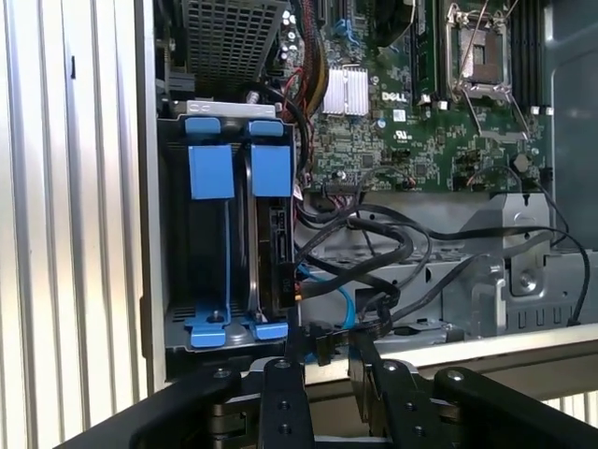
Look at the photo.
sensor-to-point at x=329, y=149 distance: 34 centimeters
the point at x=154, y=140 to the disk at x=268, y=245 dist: 7 centimeters
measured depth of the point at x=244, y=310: 21 centimeters
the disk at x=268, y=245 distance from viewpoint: 19 centimeters
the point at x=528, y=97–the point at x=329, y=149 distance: 24 centimeters
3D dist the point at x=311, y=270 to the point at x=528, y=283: 19 centimeters
